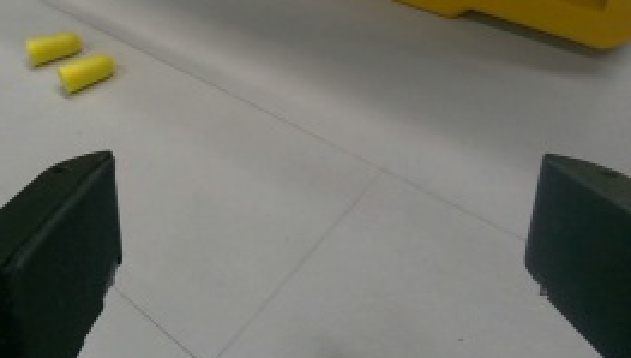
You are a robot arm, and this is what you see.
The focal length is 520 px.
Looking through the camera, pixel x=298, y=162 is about 200 mm away.
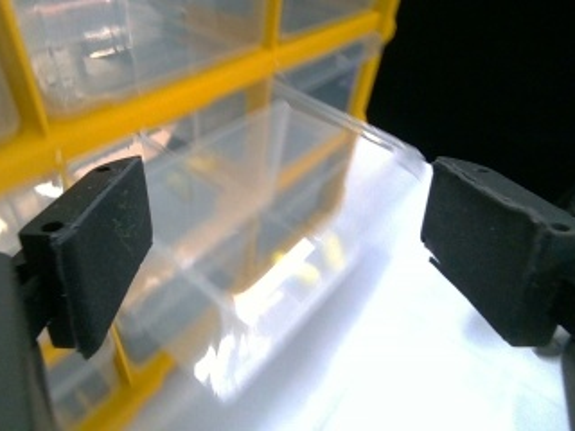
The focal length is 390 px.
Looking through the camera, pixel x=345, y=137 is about 200 mm away.
